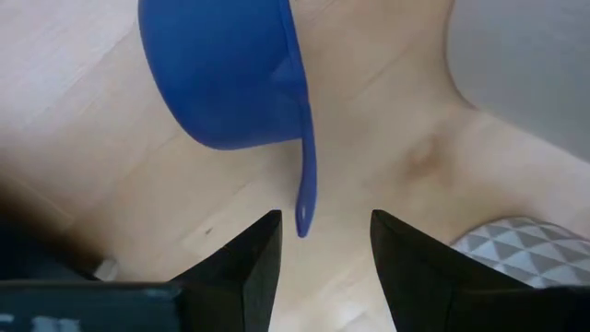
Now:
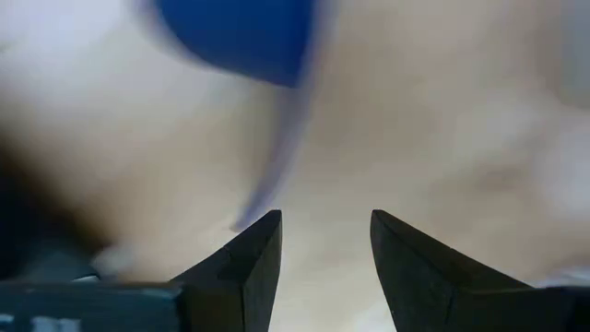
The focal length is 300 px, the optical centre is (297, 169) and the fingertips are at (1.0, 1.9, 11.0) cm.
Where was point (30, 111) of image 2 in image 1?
[24, 165]
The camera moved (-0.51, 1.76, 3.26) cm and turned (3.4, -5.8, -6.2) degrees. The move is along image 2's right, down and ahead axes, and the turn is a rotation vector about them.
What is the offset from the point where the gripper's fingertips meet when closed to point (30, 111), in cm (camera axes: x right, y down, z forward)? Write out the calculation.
In image 1: (24, 165)
Lens distortion: small
Without the rotation = (24, 165) rotated by (-3.4, 5.8, 6.2) degrees = (76, 157)
Parallax in x = 76 - 30 = 46 px
Pixels from centre = 76 - 297 = -221 px
Depth = (focal length * move right - pixels from centre * move ahead) / parallax = (300 * (-0.51) - (-221) * 3.26) / 46 = (-153 - (-720.46)) / 46 = 567.46 / 46 = 12.3 cm
Right of the camera ≈ -11.1 cm
Down from the camera ≈ -2.4 cm
From the fingertips = (right, down, depth) - fingertips = (-11.1, -2.4, 12.3) - (1.0, 1.9, 11.0) = (-12.1, -4.3, 1.3) cm
Between the fingers? no
